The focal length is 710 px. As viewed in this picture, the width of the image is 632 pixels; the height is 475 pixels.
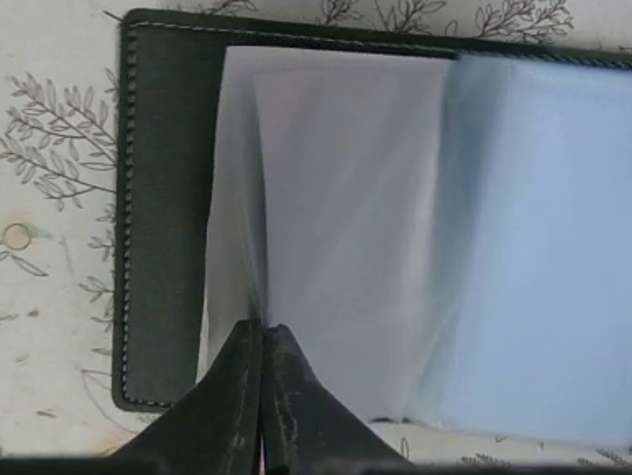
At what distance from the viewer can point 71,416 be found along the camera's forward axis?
210mm

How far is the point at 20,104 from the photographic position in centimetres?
19.7

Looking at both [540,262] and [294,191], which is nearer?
[294,191]

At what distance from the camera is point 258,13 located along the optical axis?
19.0cm

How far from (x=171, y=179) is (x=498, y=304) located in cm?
9.0

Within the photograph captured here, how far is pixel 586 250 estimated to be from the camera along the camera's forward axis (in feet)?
0.586

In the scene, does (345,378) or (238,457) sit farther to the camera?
(345,378)

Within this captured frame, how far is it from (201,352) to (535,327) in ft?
0.288

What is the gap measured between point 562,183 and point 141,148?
107 mm

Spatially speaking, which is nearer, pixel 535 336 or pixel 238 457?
pixel 238 457

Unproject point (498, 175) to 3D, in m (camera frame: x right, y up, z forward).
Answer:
(0.043, 0.015, 0.174)

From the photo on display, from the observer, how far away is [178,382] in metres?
0.198

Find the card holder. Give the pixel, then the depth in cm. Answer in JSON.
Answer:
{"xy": [164, 196], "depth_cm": 18.8}

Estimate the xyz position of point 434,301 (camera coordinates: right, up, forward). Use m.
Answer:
(0.029, -0.016, 0.181)

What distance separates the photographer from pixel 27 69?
0.195 m

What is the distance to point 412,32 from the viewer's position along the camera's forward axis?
188mm

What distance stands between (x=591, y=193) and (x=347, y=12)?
0.077 m

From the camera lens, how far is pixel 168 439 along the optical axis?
8.4 centimetres
